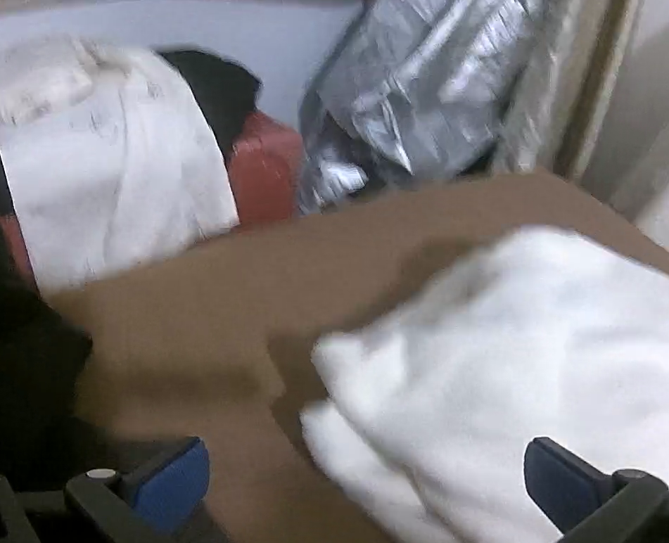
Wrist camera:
**Question:** Between the spot at pixel column 423, row 525 and the spot at pixel column 225, row 395, how far is it?
1) 33cm
2) 17cm
**Answer:** 2

**Question:** Guess how far the spot at pixel column 376, row 55 is from the lens.
1) 92cm
2) 43cm
**Answer:** 1

**Question:** What's the depth to the spot at pixel column 523, row 127?
1) 322cm
2) 193cm
3) 116cm
4) 70cm
**Answer:** 3

**Question:** Compute the depth of the spot at pixel column 225, row 395 in camera coordinates.
1) 37cm
2) 70cm
**Answer:** 1

**Question:** Let me know whether the spot at pixel column 259, row 273 is farther from the camera than 95cm.
1) No
2) Yes
**Answer:** 1

**Question:** Which object has the greater depth, the spot at pixel column 423, row 525 or the spot at pixel column 13, row 188?
1) the spot at pixel column 13, row 188
2) the spot at pixel column 423, row 525
**Answer:** 1

**Question:** How far into the scene is the spot at pixel column 515, row 323, counting from the camera?
1) 34cm
2) 11cm
3) 62cm
4) 19cm
**Answer:** 1

**Question:** Report the point-to-point distance between the spot at pixel column 13, row 188 and the spot at pixel column 523, row 127.
1) 239cm
2) 109cm
**Answer:** 2

